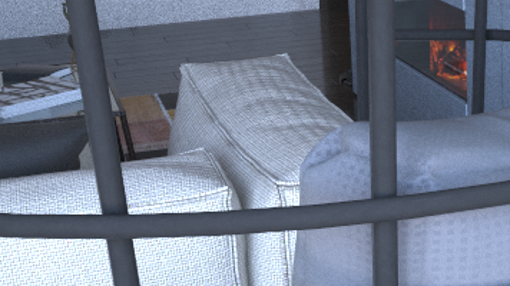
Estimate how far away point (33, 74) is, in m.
4.027
